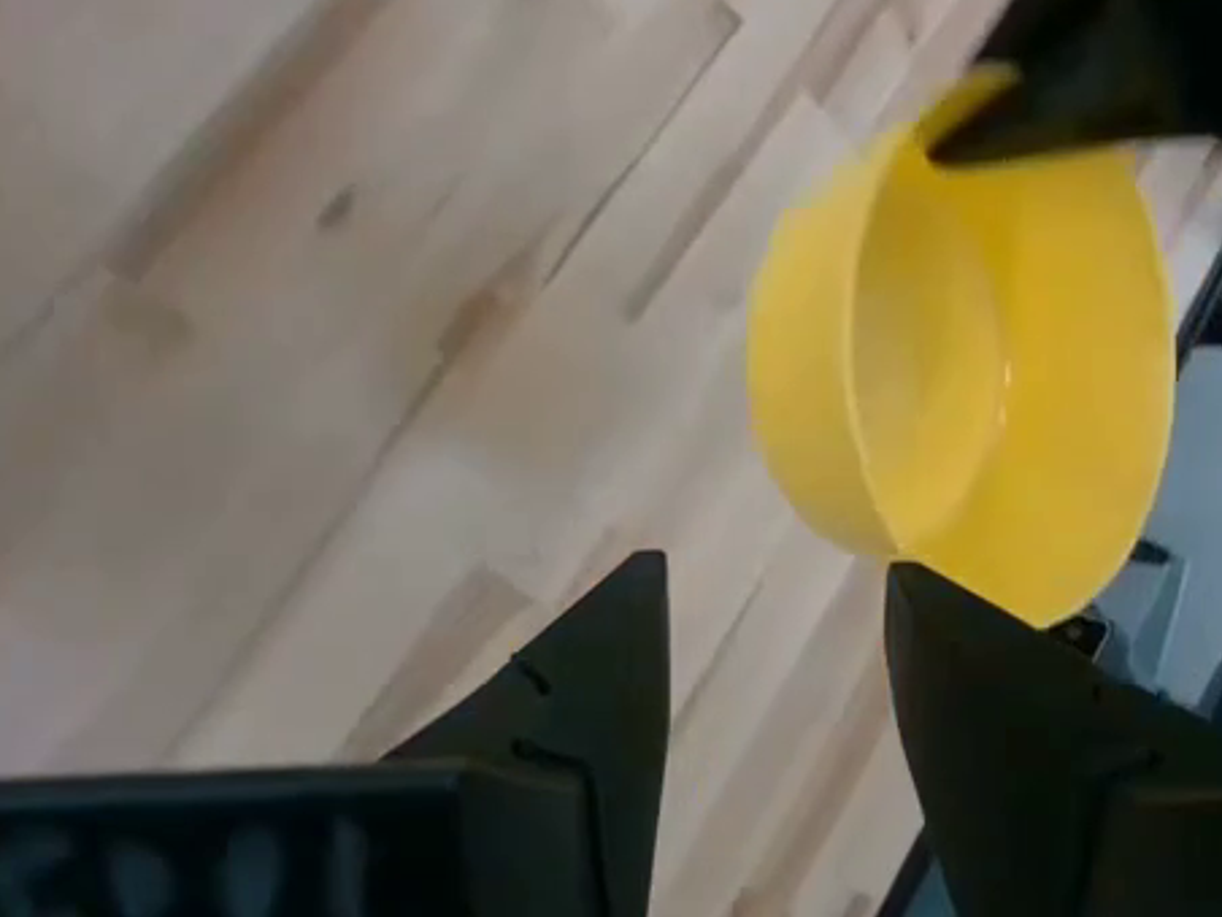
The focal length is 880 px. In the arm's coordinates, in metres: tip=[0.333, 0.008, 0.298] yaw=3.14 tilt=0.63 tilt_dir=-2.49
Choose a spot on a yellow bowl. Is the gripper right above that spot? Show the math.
Yellow bowl: at (958, 355)
Spot straight below the gripper: (374, 502)
Offset right in the image ≈ 0.149 m
Offset up in the image ≈ 0.051 m
Image right, in the arm's axes = (cos(yaw), sin(yaw)) = (cos(3.14), sin(3.14)) = (-1.000, 0.002)
Image up, in the arm's axes = (-sin(yaw), cos(yaw)) = (-0.002, -1.000)
Move = offset right × image right + offset up × image up = 0.149 × (-1.000, 0.002) + 0.051 × (-0.002, -1.000) = (-0.149, -0.051) m
Goal = tip + move = (0.333, 0.008) + (-0.149, -0.051) = (0.184, -0.043) m
Distance to move = √((-0.149)² + (-0.051)²) = 0.157 m
Lined up (within 0.02 m)? 0.157 ≥ 0.02, so no
